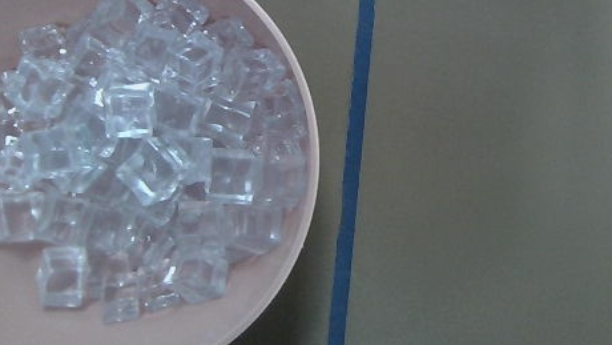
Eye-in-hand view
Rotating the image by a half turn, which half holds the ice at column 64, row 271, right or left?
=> Right
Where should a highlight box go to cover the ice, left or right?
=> Left
